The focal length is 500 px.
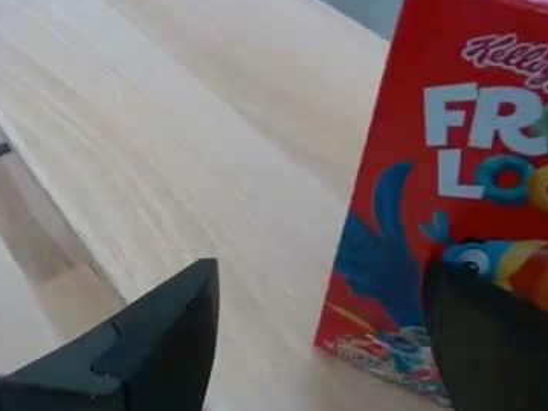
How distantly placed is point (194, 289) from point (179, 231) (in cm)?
10.2

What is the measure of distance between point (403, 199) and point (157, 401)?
6.2cm

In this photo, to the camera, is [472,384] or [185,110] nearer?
[472,384]

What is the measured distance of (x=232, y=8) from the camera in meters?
0.29

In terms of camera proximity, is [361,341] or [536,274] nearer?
[536,274]

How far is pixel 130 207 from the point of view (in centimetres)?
19.4

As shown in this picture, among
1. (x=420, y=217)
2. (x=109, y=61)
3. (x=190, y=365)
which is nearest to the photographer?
(x=190, y=365)

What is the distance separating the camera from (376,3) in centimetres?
250.4

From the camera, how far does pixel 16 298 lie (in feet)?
1.08

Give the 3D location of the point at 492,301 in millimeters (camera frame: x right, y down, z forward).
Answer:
(37, 16, 82)

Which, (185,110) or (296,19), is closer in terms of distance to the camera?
(185,110)

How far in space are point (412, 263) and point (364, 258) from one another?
12 mm

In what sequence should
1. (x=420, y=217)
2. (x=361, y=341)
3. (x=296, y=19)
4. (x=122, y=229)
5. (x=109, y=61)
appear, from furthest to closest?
(x=296, y=19) > (x=109, y=61) > (x=122, y=229) > (x=361, y=341) > (x=420, y=217)

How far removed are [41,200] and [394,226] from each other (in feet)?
1.13

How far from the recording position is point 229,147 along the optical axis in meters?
0.22

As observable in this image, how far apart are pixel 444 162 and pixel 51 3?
276 millimetres

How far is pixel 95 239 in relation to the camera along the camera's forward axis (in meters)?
0.18

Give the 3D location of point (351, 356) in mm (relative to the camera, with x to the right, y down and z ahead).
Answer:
(24, 47, 152)

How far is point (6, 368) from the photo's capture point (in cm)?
30.0

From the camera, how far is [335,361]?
15.6 cm

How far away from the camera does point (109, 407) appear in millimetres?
53

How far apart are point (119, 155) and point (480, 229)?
0.16 metres

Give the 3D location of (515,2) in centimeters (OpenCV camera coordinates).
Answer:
(3.6, -3.0, 7.2)
